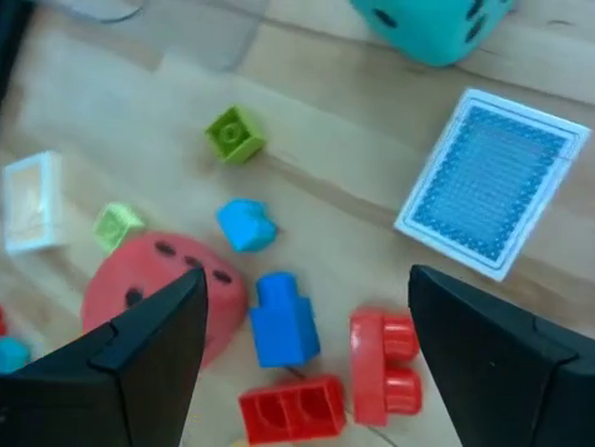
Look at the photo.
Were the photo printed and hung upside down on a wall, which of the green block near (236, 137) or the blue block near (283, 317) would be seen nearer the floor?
the green block
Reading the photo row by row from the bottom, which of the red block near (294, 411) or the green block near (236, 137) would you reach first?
the red block
